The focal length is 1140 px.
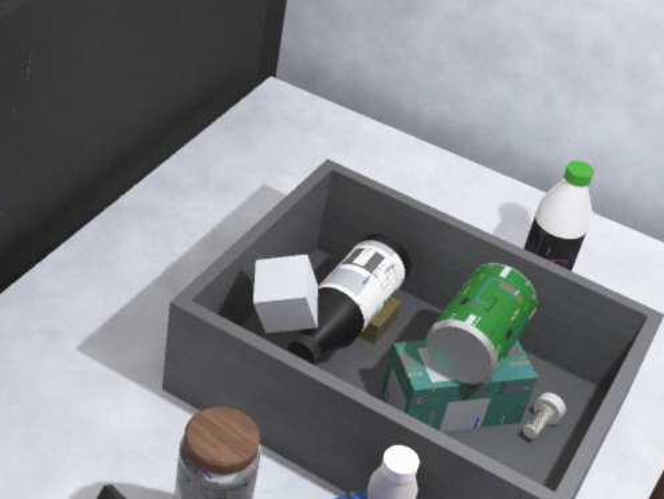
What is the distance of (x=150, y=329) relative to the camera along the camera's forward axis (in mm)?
1205

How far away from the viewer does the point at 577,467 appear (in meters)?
0.990

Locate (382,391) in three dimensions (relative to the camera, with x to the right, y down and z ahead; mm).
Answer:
(52, 146, 1181)

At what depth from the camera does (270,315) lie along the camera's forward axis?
111.6 cm

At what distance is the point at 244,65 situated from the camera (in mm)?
1593

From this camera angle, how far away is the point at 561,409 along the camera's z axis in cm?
117.0

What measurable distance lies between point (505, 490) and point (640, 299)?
0.475 metres

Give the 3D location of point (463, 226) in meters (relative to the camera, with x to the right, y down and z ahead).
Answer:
(0.141, -0.025, 1.226)

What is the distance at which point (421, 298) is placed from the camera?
4.266 feet

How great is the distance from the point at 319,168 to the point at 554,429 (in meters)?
0.377

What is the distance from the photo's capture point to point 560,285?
119.5 cm

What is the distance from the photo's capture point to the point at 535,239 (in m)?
1.278

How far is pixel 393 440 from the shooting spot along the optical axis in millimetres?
1012

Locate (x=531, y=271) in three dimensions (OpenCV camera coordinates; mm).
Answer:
(210, 23, 1204)

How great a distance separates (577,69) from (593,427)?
0.567m
